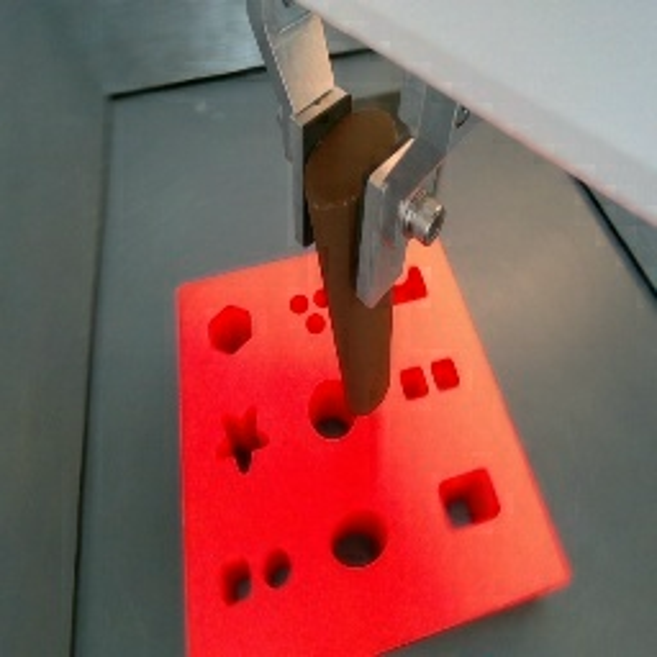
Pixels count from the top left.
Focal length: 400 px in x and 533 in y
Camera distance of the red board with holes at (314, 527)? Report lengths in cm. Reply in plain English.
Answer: About 25.6 cm.
